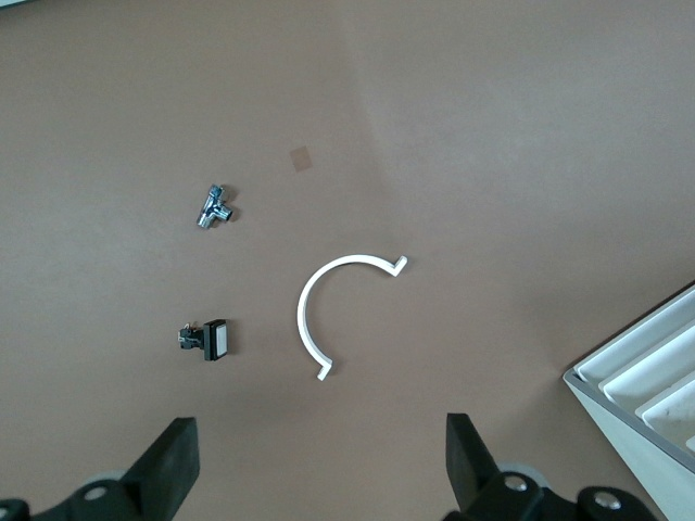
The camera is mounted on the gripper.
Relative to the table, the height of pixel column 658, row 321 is 2.1 cm.
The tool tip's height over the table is 41.1 cm.
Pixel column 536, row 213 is 0.0 cm above the table.
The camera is 57.0 cm above the table.
